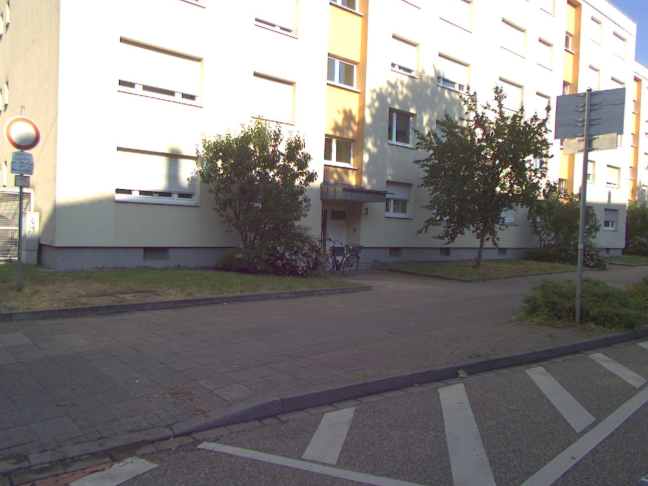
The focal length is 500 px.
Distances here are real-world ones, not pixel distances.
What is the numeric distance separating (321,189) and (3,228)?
9.88 m

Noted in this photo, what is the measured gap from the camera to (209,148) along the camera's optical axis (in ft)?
42.2

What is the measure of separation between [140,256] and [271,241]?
3578mm

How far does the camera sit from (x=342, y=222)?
62.5 ft

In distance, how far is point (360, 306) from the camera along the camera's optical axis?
9469 millimetres

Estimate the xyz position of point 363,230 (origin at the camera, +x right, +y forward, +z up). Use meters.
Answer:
(1.44, 18.80, 0.45)

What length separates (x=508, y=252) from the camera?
26473 millimetres

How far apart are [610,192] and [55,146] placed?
3392 centimetres

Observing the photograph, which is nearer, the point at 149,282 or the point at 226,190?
the point at 149,282

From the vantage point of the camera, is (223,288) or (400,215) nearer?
(223,288)

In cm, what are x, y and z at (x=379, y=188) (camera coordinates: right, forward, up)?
(205, 1924, 198)

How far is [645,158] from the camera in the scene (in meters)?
46.4

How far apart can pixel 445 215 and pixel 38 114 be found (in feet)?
47.9

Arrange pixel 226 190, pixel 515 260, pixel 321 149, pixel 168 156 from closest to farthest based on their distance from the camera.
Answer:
pixel 168 156
pixel 226 190
pixel 321 149
pixel 515 260

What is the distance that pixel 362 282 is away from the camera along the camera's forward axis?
13.4 metres

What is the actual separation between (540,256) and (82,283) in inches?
904

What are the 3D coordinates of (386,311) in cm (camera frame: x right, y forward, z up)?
(108, 904, -116)

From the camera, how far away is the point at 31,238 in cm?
1222

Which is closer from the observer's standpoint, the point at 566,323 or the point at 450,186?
the point at 566,323

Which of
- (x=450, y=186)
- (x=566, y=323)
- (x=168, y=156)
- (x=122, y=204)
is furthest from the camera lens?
(x=450, y=186)

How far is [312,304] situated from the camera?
939 centimetres

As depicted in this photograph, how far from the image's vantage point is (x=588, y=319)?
9.27 m

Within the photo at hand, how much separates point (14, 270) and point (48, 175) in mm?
2496
